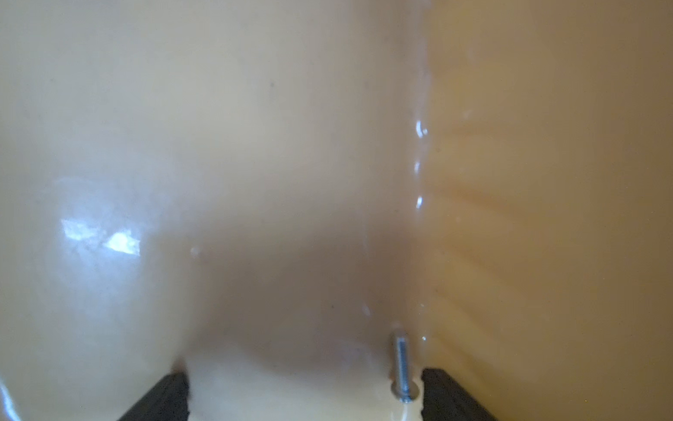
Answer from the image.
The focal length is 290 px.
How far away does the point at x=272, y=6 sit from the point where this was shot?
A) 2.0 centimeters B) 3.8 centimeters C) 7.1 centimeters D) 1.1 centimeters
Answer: C)
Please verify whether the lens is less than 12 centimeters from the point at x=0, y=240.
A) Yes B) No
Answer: A)
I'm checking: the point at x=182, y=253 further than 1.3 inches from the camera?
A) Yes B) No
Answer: A)
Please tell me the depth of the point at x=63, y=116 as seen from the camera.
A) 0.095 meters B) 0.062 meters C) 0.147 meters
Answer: B)
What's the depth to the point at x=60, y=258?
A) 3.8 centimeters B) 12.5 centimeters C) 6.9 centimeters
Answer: C)
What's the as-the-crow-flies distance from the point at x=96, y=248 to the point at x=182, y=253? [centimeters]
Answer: 2.2 centimeters
